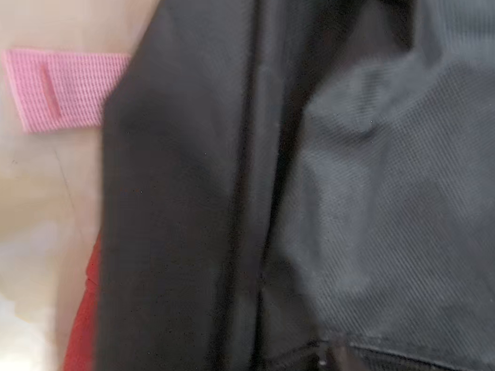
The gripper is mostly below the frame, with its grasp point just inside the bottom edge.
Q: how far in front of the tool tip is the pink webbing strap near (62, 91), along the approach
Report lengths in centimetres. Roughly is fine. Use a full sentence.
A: Along the tool axis, the pink webbing strap near (62, 91) sits beyond the tool tip by 5 cm.
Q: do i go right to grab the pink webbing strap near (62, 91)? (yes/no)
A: No
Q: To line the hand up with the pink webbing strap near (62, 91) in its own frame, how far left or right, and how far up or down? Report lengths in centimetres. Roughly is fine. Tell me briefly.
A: Shift 7 cm to the left and 6 cm up.
